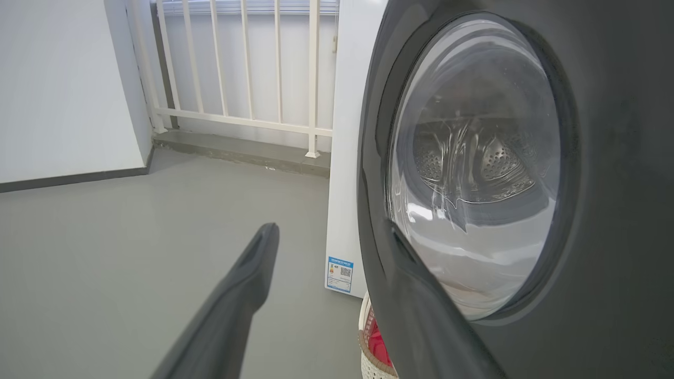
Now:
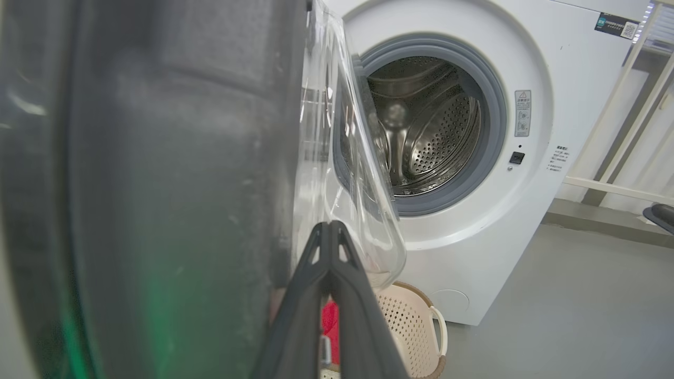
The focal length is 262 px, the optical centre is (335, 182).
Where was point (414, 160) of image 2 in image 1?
[485, 165]
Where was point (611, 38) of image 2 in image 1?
out of view
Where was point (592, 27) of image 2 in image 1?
out of view
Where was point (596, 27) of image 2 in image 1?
out of view
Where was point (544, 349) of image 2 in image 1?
out of view
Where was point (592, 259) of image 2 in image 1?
out of view
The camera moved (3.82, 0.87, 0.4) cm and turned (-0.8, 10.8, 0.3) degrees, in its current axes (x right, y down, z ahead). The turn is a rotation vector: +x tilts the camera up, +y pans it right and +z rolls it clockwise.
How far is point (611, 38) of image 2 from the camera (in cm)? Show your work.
Match in image 1: out of view, so can't triangulate
Depth by eye ~ 35.2 cm
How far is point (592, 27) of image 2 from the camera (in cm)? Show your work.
Match in image 1: out of view, so can't triangulate
Depth by eye ~ 35.0 cm
